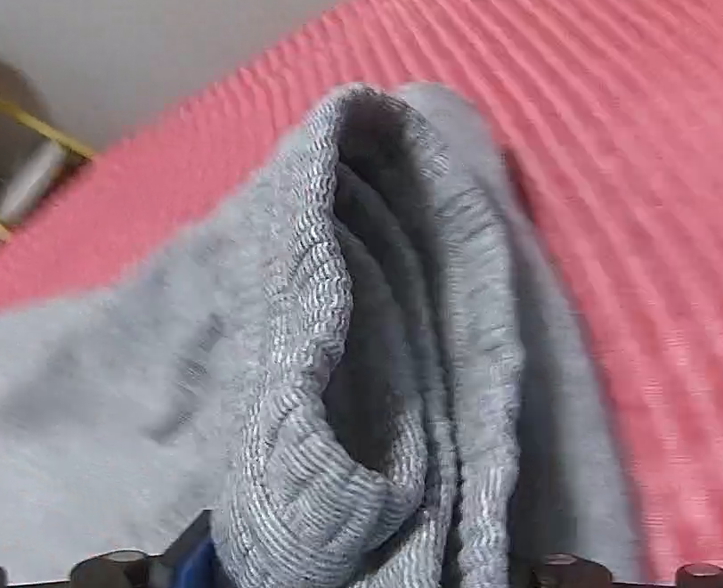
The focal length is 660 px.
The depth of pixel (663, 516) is 15.4 centimetres.
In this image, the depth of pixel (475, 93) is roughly 32.5 centimetres.
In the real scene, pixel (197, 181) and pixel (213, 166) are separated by 1.5 centimetres, point to point.
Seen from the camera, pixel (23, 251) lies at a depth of 59.6 centimetres.
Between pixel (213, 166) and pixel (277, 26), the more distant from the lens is pixel (277, 26).
